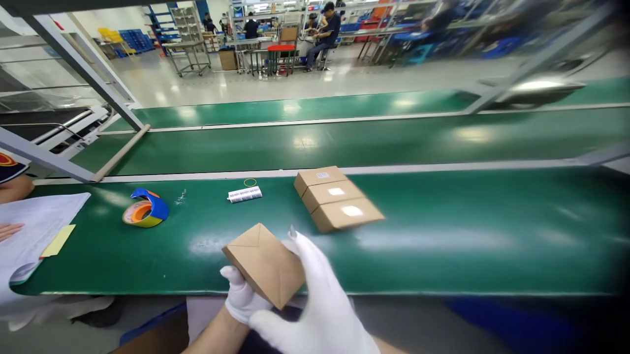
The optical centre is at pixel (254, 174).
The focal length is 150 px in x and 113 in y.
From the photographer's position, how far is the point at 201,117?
19.458ft

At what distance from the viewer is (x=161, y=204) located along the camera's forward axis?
497 millimetres

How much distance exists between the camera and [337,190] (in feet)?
1.26

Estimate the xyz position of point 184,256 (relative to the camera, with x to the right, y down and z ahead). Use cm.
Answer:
(-17.4, 27.1, 37.9)

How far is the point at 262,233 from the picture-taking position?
0.803 ft

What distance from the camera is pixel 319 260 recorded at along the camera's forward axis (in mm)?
178

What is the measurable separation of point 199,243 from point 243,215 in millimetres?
148

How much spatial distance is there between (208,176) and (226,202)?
0.658ft

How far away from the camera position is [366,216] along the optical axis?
325 mm

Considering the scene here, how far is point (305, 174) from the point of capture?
0.43m

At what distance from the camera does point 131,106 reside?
1.23 meters

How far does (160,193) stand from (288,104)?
565.1cm

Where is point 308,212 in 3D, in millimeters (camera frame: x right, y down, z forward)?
(159, 150, 446)

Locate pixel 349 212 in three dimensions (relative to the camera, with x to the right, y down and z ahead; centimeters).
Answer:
(20.7, 10.9, 33.1)

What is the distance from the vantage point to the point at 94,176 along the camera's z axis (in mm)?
590
